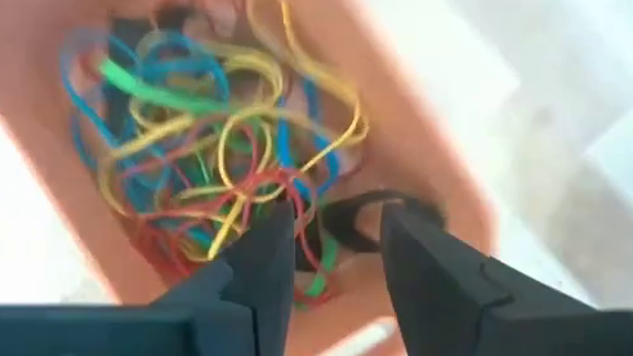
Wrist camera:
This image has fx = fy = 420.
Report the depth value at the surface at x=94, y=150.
Approx. 193 mm
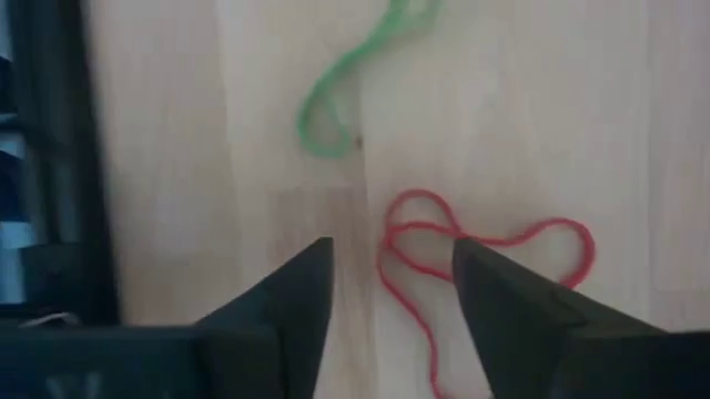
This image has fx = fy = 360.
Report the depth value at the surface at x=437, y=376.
Approx. 123 mm
